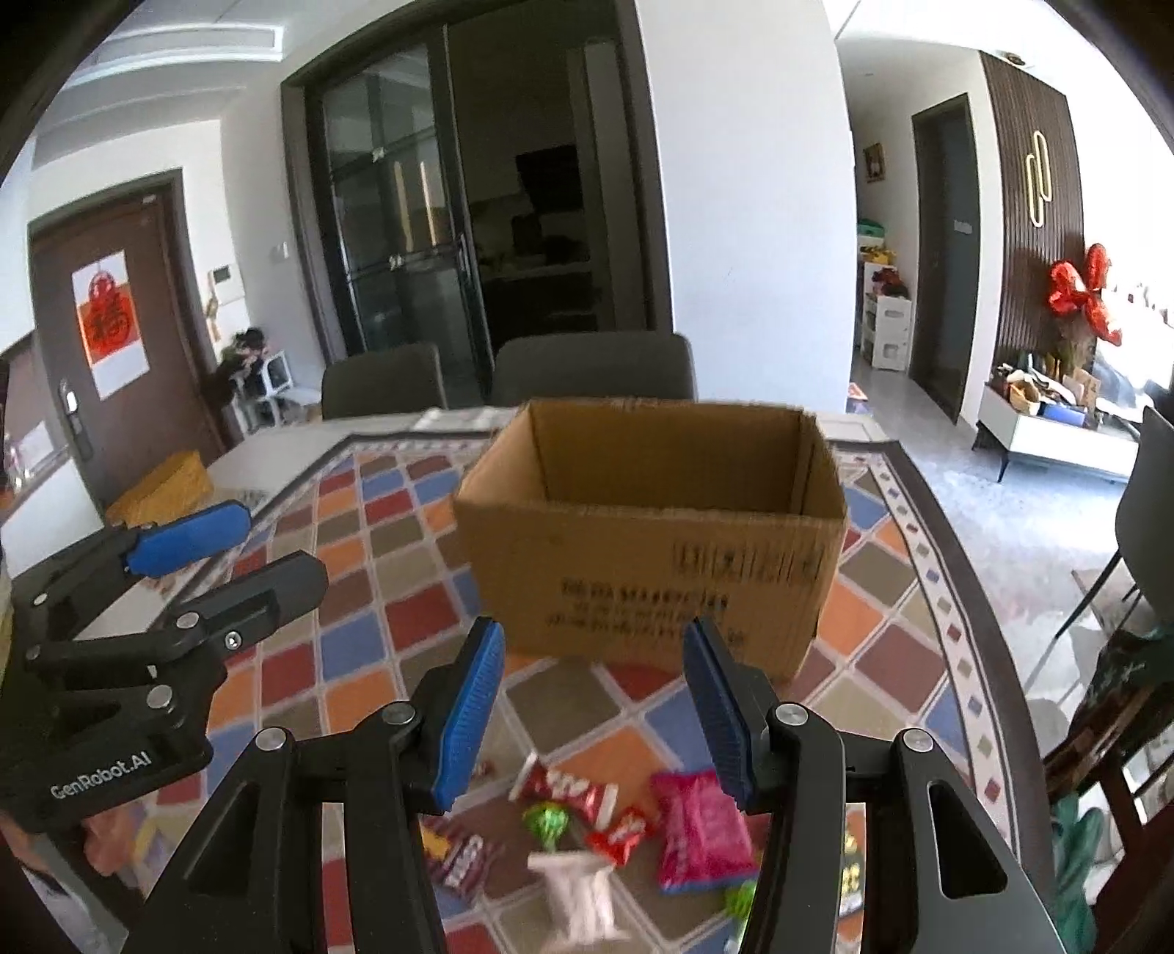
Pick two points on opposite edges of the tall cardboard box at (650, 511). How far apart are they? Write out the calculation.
Real span ≈ 19.7 cm
Edge pixels: (637, 662), (660, 402)
Span in the image = √((660 - 637)² + (662 - 402)²) = 261 px
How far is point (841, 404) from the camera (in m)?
1.35
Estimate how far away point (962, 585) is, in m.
0.33
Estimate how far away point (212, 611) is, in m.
0.08
